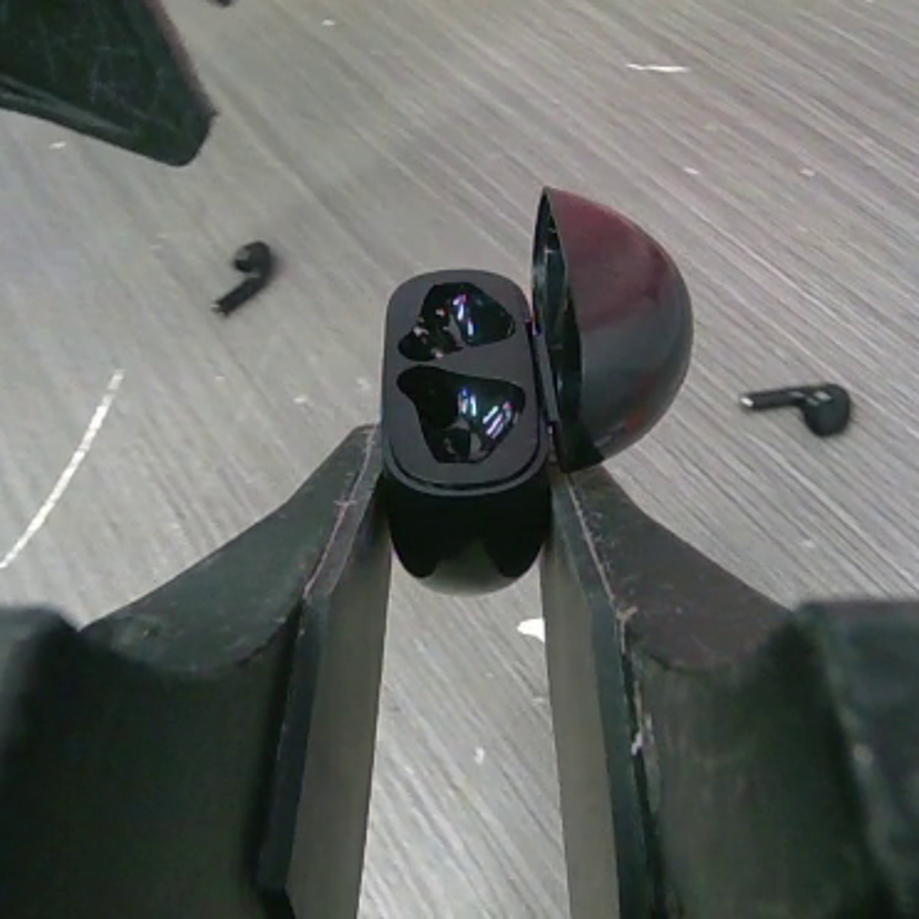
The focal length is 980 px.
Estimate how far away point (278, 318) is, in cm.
35.8
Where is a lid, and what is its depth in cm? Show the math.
Pixel: (610, 300)
Edge pixels: (541, 333), (690, 306)
Size in the image = sqrt((690 - 541)**2 + (333 - 306)**2) = 151 px
Actual size ~ 1.9 cm
Distance = focal length * actual size / size in the image = 980 * 1.9 / 151 = 12.3 cm
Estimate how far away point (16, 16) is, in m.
0.162
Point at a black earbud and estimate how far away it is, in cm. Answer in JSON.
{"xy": [826, 405], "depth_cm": 29.4}
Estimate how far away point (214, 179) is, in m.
0.407
